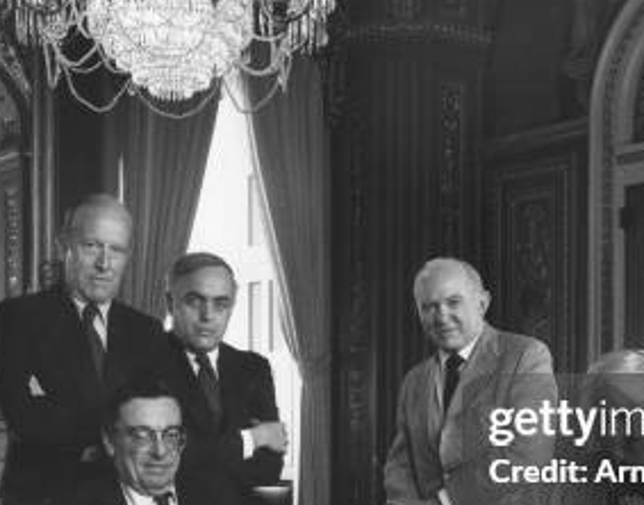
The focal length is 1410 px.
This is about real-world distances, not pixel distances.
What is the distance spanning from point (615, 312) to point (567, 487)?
16.4 feet

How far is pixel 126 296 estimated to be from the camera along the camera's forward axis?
8.21m

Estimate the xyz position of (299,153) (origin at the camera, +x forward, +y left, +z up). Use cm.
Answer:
(885, 14, 62)

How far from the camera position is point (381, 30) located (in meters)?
8.73

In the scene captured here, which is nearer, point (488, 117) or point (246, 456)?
point (246, 456)

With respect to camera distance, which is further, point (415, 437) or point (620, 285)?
point (620, 285)

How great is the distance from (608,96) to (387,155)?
4.58 feet

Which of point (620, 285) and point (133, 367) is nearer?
point (133, 367)

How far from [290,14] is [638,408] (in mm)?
3310

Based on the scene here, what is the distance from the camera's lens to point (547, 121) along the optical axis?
8.67m

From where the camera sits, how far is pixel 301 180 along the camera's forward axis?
8.85 m

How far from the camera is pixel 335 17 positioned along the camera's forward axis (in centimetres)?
889

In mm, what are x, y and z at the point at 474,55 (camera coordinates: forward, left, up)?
(8935, -969, 1251)

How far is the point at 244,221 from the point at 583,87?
2.35 meters

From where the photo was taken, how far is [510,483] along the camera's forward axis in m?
3.77

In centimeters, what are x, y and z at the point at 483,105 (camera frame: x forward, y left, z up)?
(905, -104, 94)

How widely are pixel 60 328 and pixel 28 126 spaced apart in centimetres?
431

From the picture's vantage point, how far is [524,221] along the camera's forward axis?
8.75 meters

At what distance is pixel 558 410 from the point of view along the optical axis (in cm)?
390

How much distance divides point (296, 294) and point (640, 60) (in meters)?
2.52

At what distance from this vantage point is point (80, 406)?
4.00 meters
